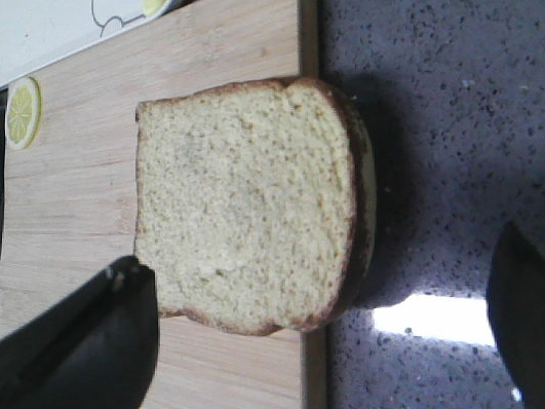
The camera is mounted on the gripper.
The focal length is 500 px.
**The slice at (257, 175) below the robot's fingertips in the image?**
no

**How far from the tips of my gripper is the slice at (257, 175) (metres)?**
0.112 m

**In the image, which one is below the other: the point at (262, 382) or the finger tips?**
the point at (262, 382)

